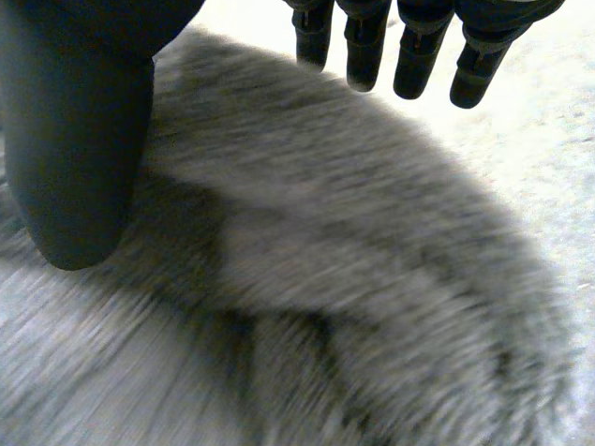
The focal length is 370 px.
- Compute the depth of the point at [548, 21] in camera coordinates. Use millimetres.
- It's about 452 millimeters away.
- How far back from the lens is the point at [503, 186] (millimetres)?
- 520 millimeters from the camera.
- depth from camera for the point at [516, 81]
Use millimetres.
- It's about 475 millimeters away.
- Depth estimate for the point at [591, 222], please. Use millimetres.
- It's about 540 millimeters away.
